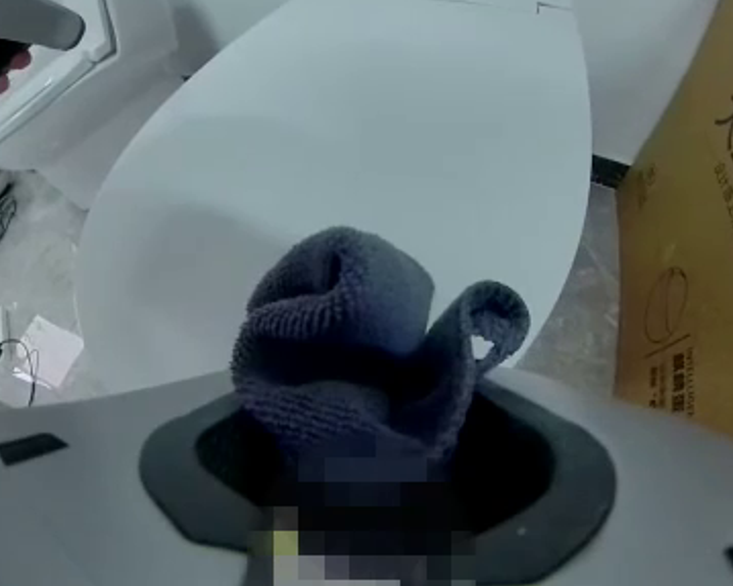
**Question:** Is the spot at pixel (307, 215) nearer to the point the photo was taken from than the spot at pixel (170, 7)? Return a boolean.
**Answer:** true

**Question:** Please tell me the depth of the spot at pixel (558, 229) as seen from the camera. Report lengths in centimeters.
**Answer:** 14.2 cm

**Question:** Please determine whether the spot at pixel (611, 133) is closer to the camera than the spot at pixel (446, 50). Return a boolean.
**Answer:** false

**Question:** Quick one: depth of the spot at pixel (182, 276)? Report lengths in centimeters.
**Answer:** 16.5 cm

**Question:** From the camera, how far is the spot at pixel (658, 284)? Report lengths in centimeters.
**Answer:** 43.8 cm

**Question:** The spot at pixel (658, 284) is how far from the spot at pixel (307, 215)? Report lengths in centimeters.
**Answer:** 62.2 cm

